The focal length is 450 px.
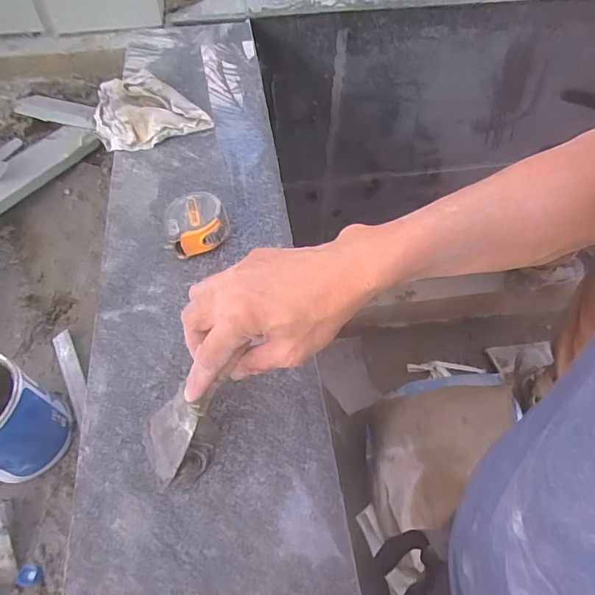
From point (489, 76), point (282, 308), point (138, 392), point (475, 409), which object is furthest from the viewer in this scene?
point (475, 409)

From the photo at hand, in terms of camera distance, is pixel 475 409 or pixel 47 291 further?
pixel 475 409

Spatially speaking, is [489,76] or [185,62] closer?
[185,62]

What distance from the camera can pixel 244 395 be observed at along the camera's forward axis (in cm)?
43.5

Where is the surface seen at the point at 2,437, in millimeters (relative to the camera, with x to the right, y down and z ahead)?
(-285, 136, 439)

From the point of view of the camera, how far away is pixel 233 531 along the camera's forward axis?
0.368 m

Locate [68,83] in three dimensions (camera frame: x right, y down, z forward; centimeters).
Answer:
(-46.4, -43.4, 92.0)

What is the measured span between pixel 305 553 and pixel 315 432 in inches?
3.83

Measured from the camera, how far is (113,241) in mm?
546

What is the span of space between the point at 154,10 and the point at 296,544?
0.971 meters

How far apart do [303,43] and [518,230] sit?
801 millimetres

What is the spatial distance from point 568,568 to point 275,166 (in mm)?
545

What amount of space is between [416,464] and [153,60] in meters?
1.199

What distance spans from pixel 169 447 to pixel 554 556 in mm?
291

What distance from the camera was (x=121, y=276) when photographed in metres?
0.517

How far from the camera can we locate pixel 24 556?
1.493 ft

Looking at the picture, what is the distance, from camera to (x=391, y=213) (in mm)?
1274

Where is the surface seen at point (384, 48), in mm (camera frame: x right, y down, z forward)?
(188, -536, 979)

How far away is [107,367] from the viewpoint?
45.1 centimetres

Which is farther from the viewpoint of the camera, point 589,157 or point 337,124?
point 337,124

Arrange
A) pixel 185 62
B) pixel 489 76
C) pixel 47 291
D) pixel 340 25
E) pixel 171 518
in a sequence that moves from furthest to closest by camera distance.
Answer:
pixel 489 76 → pixel 340 25 → pixel 185 62 → pixel 47 291 → pixel 171 518

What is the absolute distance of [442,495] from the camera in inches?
51.03

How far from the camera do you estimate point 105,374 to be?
447 millimetres
